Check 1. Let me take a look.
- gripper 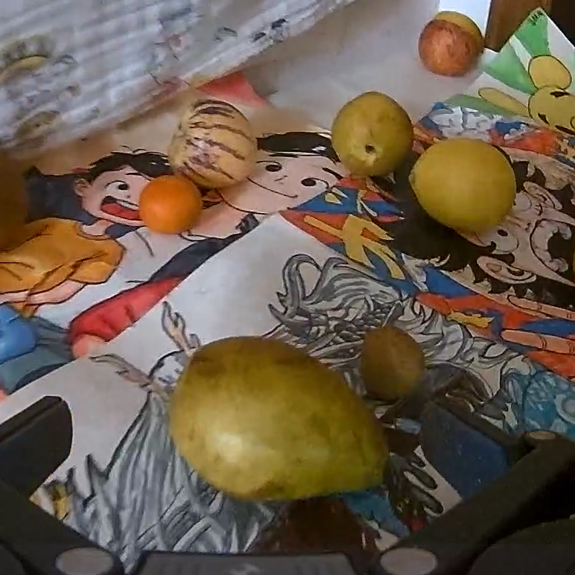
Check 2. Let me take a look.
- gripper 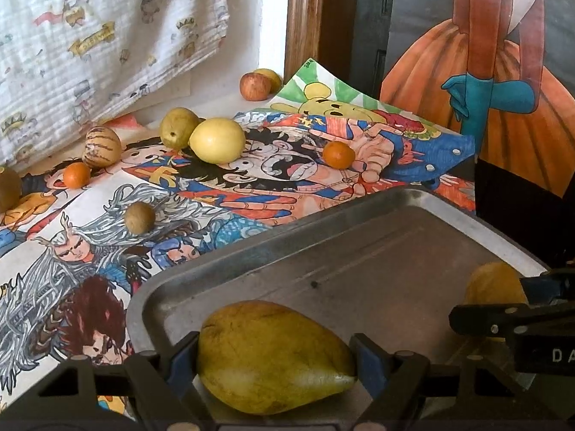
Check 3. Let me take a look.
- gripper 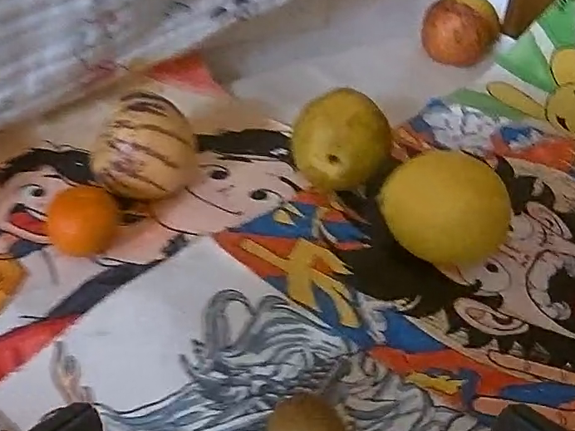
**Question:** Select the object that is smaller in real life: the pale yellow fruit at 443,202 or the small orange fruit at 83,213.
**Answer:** The small orange fruit.

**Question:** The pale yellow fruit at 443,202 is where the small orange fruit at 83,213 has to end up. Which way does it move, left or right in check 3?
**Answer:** Right.

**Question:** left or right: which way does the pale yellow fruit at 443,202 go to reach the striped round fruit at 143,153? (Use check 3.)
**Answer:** Left.

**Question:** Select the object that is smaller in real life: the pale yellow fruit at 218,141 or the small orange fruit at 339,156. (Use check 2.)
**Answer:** The small orange fruit.

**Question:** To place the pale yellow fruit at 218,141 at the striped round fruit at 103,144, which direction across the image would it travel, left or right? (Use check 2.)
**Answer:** Left.

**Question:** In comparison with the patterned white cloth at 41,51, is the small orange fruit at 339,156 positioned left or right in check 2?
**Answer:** Right.

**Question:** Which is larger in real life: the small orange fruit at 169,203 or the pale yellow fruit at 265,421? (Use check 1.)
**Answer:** The pale yellow fruit.

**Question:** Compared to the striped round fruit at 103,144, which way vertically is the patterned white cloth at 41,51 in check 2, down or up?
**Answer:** Up.

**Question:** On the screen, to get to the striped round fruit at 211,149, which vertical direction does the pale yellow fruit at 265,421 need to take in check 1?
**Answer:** Up.

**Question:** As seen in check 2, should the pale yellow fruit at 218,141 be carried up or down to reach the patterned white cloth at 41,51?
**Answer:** Up.

